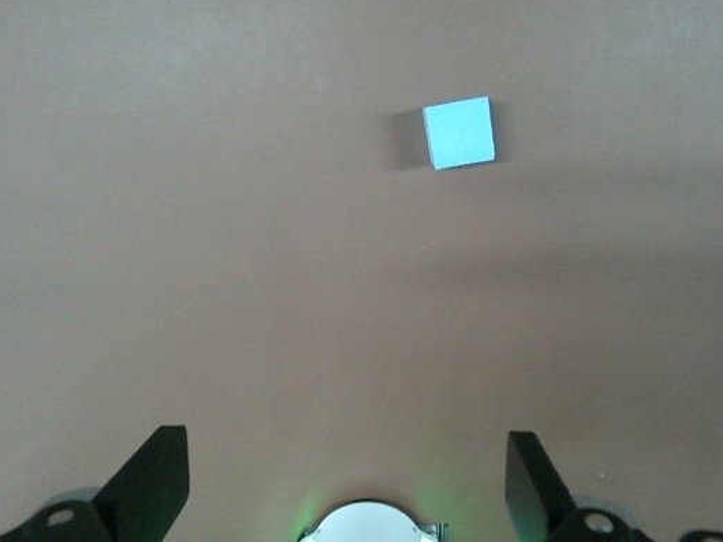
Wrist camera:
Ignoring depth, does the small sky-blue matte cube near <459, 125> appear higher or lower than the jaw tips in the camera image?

higher

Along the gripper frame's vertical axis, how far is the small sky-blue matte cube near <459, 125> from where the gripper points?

156 mm up

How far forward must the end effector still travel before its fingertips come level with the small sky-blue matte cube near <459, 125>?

368 mm

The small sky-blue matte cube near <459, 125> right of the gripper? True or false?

true

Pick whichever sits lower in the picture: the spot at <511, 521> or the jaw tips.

the spot at <511, 521>

